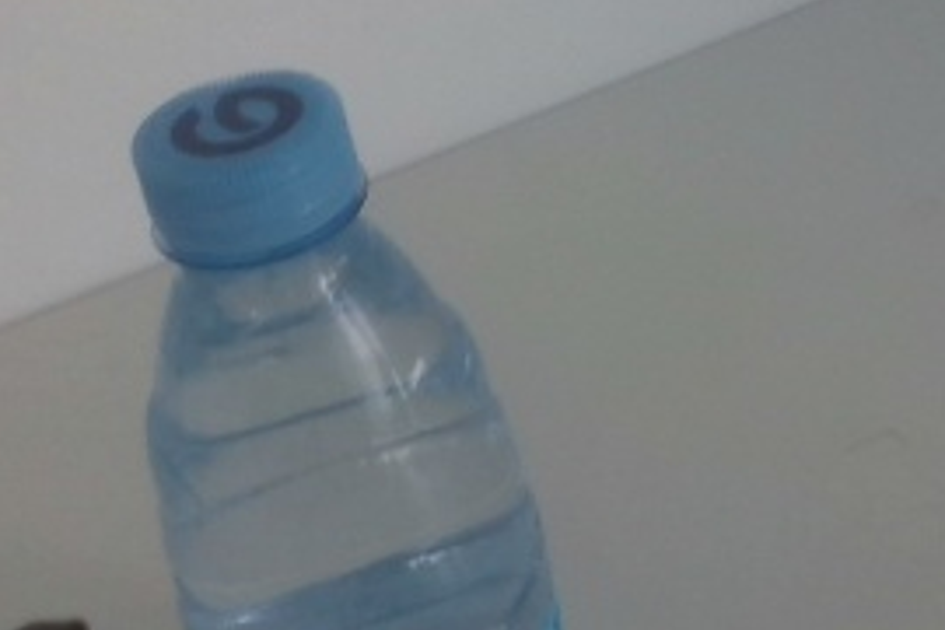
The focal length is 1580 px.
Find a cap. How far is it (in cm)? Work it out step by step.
Position in the image: (246, 155)
Opposite edges: (144, 198), (350, 142)
Span in pixels = √((350 - 144)² + (198 - 142)²) = 213 px
Actual span ≈ 3.1 cm
Depth = focal length × actual span / span in pixels = 1580 × 3.1 / 213 = 23.0 cm
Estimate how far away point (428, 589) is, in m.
0.27
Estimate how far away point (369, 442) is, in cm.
25.2
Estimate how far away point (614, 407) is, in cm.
42.6
